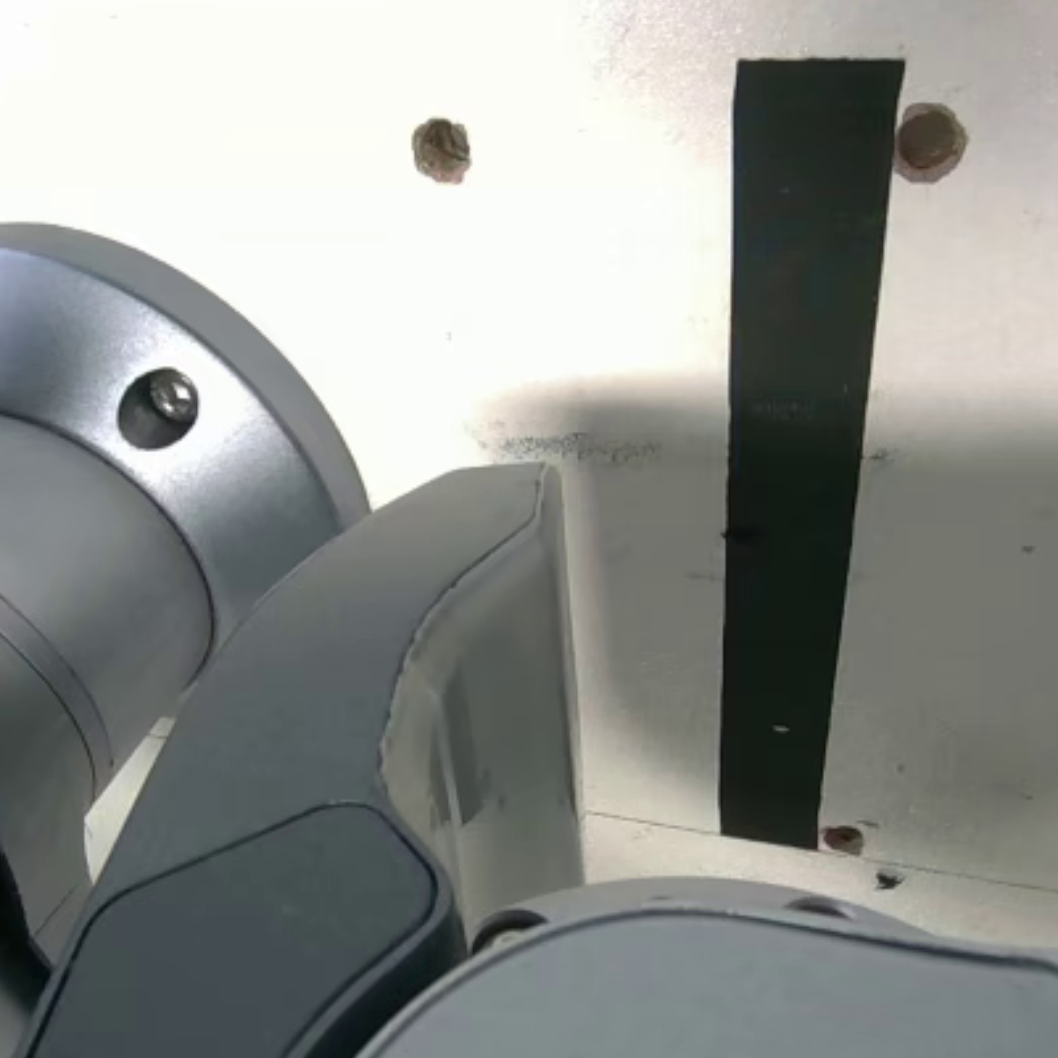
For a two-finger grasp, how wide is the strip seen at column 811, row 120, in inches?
0.8 in
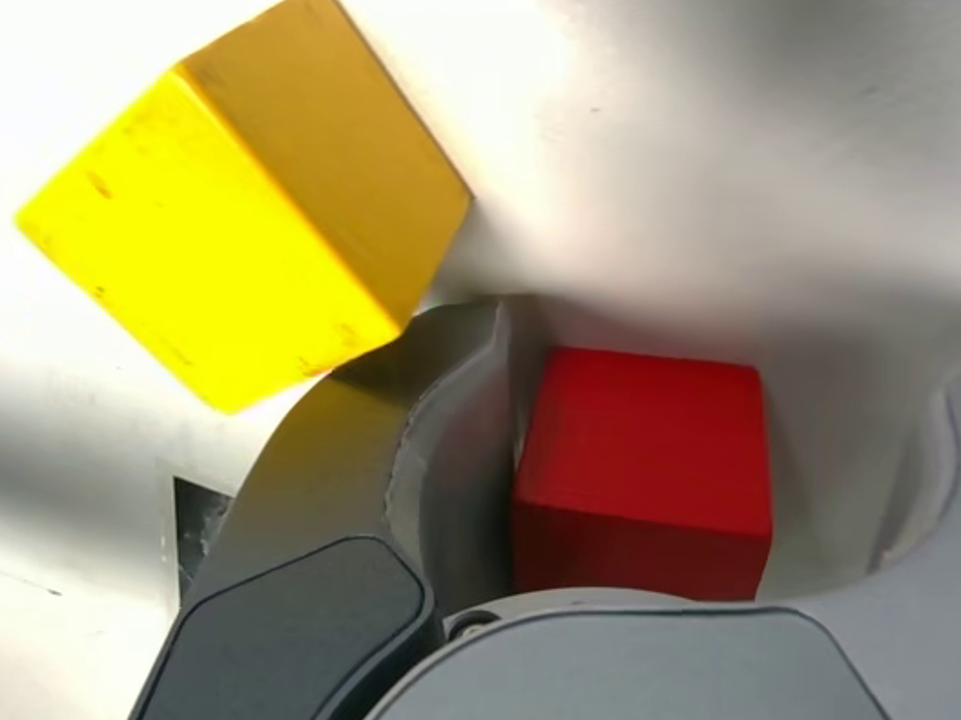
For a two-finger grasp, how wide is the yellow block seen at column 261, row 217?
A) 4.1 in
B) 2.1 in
B
